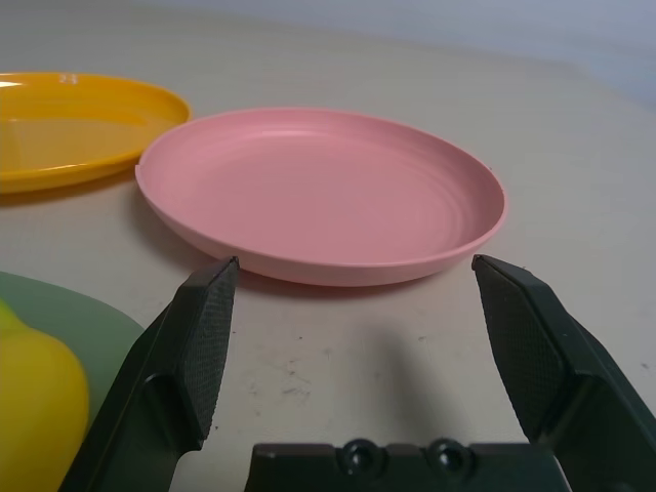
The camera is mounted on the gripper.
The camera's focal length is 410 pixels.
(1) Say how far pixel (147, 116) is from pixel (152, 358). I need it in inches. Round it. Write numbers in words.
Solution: Ten inches
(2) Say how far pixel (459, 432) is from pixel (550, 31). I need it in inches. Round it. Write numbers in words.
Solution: Twenty-seven inches
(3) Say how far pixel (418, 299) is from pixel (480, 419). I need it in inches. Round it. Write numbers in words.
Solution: Two inches
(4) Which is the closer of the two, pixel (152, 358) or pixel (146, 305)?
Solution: Pixel (152, 358)
